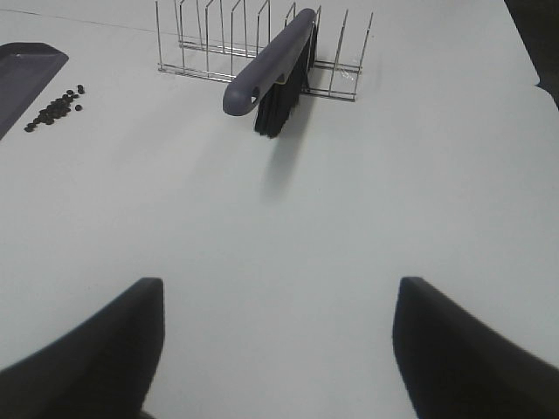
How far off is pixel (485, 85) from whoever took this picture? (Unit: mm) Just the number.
684
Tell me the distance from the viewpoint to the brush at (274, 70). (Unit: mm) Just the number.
456
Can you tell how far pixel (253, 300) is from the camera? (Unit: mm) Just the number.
406
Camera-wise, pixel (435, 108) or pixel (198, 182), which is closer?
pixel (198, 182)
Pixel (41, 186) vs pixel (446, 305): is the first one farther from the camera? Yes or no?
Yes.
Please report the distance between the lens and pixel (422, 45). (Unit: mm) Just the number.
760
